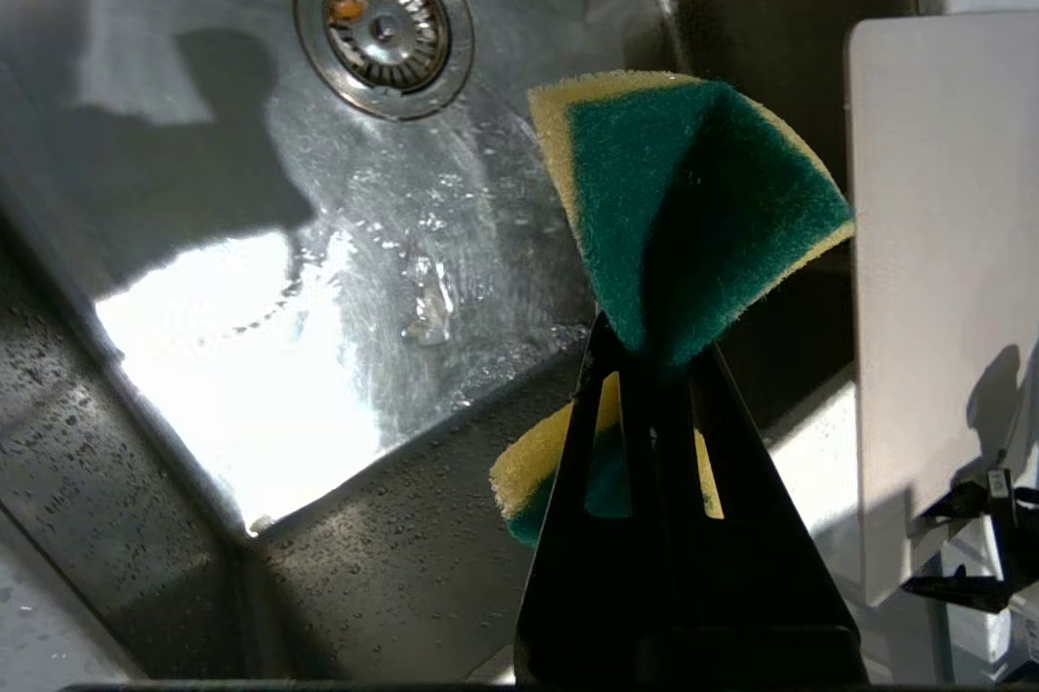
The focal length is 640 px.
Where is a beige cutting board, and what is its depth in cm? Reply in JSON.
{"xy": [948, 73], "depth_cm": 38.6}
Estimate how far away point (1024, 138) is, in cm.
45.3
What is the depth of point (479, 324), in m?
0.47
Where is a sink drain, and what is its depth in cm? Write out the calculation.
Location: (384, 36)
Edges: (307, 54), (471, 54)
Span in pixels = 471 - 307 = 164 px
Physical span ~ 10.8 cm
Depth = focal length * physical span / span in pixels = 640 * 10.8 / 164 = 42.1 cm
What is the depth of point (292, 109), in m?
0.39
